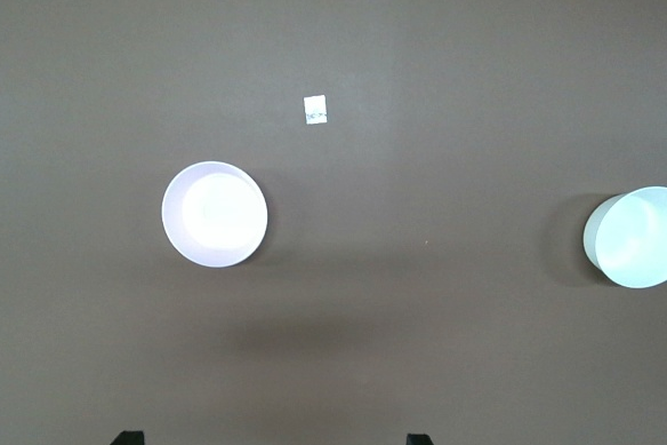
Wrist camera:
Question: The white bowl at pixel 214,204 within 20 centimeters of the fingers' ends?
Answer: no

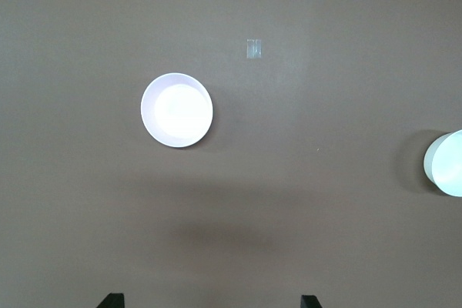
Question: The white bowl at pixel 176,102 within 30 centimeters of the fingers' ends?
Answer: no

